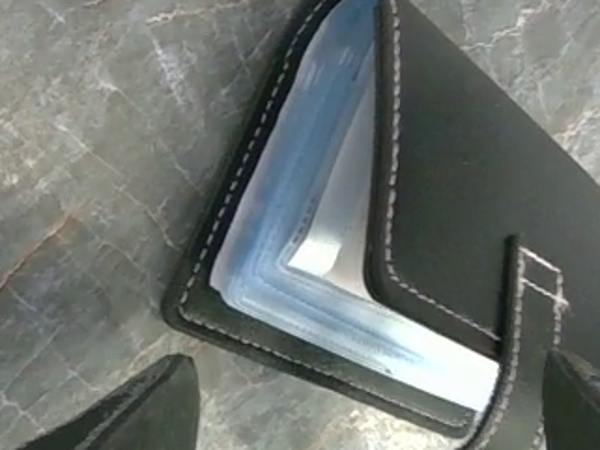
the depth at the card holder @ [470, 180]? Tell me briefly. 15.9 centimetres or so.
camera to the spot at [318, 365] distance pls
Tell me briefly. Approximately 18.1 centimetres.
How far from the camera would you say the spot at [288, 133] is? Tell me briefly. Somewhere near 16.5 centimetres.
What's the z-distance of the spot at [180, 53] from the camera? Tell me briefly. 15.7 centimetres.
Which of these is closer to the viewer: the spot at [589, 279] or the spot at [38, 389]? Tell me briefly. The spot at [38, 389].
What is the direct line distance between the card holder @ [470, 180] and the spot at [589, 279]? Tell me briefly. It comes to 4.9 centimetres.
